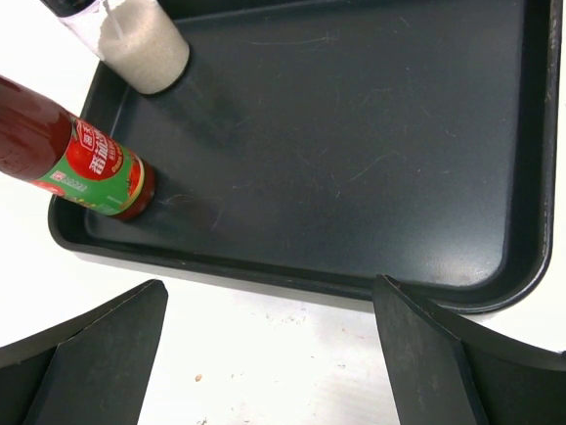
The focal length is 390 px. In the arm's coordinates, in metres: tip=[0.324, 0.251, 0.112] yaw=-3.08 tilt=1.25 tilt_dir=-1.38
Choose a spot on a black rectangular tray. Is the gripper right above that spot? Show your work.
Black rectangular tray: at (336, 144)
Spot straight below the gripper: (329, 317)
Offset right in the picture ~ 0.014 m
Offset up in the picture ~ 0.112 m
Picture right, in the arm's axes = (cos(yaw), sin(yaw)) = (cos(-3.08), sin(-3.08)) = (-0.998, -0.062)
Picture up, in the arm's axes = (-sin(yaw), cos(yaw)) = (0.062, -0.998)
Move = offset right * picture right + offset up * picture up = 0.014 * (-0.998, -0.062) + 0.112 * (0.062, -0.998) = (-0.007, -0.113) m
Target = tip + move = (0.324, 0.251) + (-0.007, -0.113) = (0.317, 0.138) m
Length of the move = sqrt((-0.007)**2 + (-0.113)**2) = 0.113 m
Lined up (within 0.02 m)? 0.113 >= 0.02, so no
